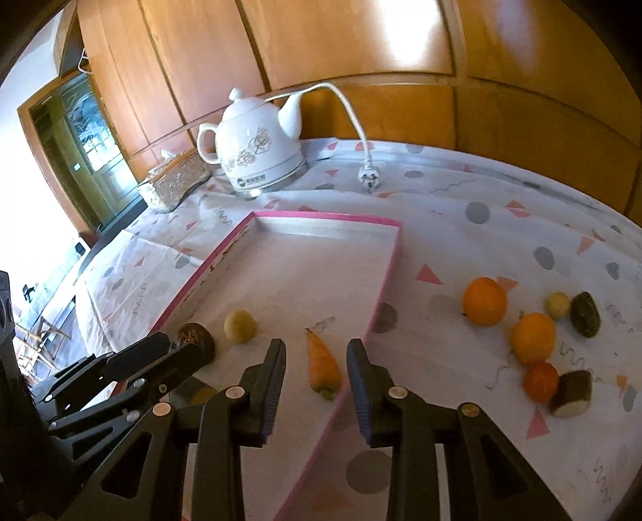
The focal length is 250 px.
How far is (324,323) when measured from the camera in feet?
0.65

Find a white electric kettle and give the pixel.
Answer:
(261, 156)

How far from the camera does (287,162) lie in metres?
0.39

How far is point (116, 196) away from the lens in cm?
278.1

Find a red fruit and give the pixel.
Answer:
[541, 381]

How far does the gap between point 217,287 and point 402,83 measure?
0.42m

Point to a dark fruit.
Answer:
[586,315]

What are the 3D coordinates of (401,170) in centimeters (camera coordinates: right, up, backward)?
(13.8, 17.7, -35.5)

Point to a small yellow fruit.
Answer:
[558, 305]

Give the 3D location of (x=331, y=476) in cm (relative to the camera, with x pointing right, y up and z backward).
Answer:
(1.0, -12.5, -12.0)

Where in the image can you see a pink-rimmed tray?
[388, 259]

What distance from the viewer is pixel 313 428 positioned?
14.3 cm

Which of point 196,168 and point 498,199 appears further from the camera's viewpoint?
point 196,168

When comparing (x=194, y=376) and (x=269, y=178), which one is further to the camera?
(x=269, y=178)

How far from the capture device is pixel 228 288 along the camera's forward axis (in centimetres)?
25.5

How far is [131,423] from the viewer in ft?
0.22

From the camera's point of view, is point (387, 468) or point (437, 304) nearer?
point (387, 468)

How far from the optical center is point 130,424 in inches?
2.67

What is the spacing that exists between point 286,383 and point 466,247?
0.22 m

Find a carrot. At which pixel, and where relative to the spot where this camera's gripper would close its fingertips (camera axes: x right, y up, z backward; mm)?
(323, 367), offset (4, -21, -25)

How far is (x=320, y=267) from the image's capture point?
0.24 metres

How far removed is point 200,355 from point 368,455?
0.403ft

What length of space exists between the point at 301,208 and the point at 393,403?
0.954 feet
